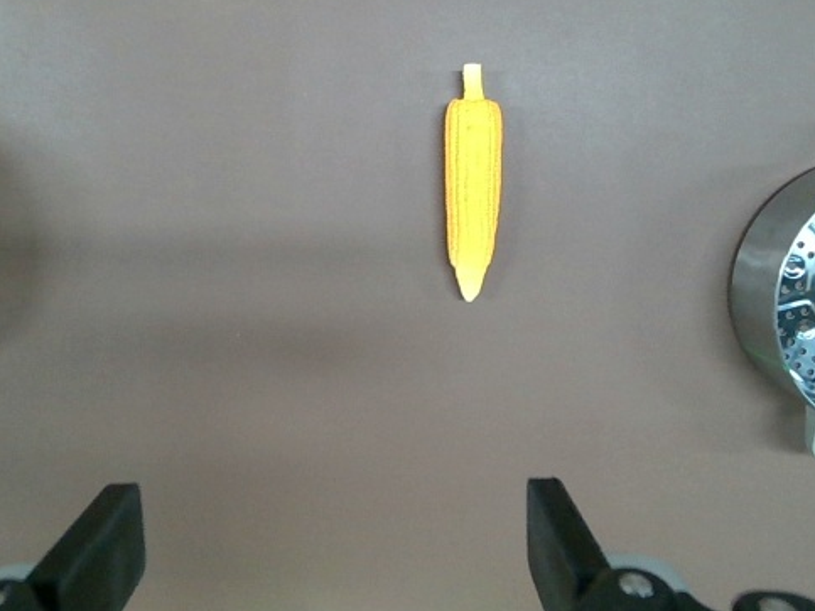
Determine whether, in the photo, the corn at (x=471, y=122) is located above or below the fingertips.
Above

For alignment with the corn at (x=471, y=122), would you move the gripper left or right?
Right

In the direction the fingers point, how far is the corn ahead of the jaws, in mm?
Roughly 417 mm

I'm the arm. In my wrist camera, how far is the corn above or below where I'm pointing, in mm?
123 mm up

